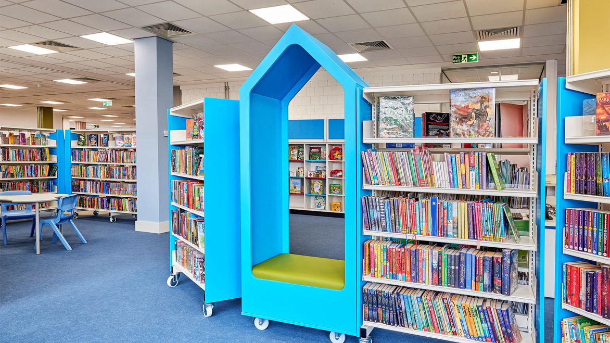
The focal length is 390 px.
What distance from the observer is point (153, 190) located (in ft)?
22.7

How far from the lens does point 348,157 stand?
2852 mm

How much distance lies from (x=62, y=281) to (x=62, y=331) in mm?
1432

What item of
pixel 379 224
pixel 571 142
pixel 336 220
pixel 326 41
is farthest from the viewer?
pixel 336 220

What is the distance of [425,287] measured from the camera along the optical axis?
2676mm

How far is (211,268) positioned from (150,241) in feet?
11.0

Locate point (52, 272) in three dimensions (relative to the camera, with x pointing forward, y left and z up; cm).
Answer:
(459, 294, -118)

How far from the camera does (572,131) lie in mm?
2357

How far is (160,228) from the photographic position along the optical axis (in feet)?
22.5

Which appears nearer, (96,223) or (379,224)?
(379,224)

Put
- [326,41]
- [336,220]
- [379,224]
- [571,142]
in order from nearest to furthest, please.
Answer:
[571,142] → [379,224] → [326,41] → [336,220]

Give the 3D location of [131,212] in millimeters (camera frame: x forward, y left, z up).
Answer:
(7961, 3496, -820)

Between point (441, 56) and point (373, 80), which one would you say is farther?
point (373, 80)

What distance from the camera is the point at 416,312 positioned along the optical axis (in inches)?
107

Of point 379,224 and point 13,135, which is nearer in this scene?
point 379,224

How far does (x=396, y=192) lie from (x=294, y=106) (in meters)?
7.13

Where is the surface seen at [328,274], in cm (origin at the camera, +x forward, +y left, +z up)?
(304, -18, -79)

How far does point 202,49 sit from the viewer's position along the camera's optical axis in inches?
293

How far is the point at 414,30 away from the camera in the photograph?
6.25 meters

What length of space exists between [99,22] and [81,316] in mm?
4482

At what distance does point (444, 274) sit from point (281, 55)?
6.41 feet

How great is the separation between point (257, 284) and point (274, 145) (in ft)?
3.99

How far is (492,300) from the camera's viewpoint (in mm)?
2619
